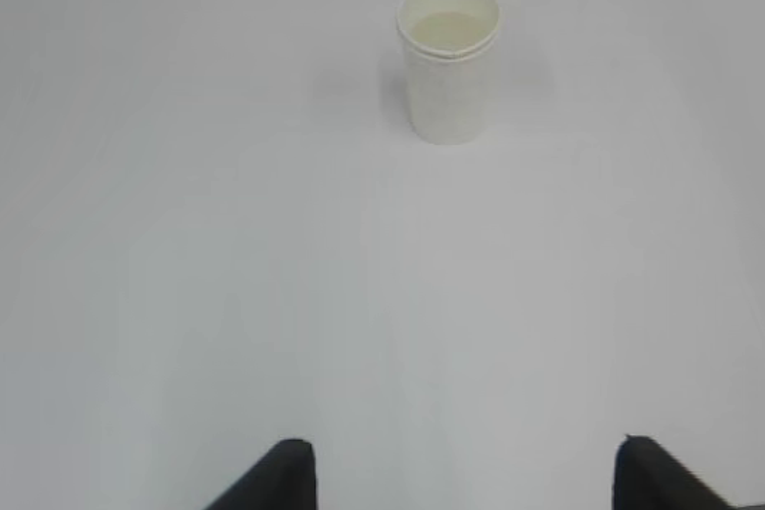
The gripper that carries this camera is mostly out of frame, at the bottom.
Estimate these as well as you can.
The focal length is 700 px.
Compared with the fingertips, the cup sits off to the side by 0.6 cm left.
The forward offset of the cup from the gripper's fingertips along the tool axis is 36.3 cm.
To point straight at the cup, the robot's hand shifts in its camera picture up.
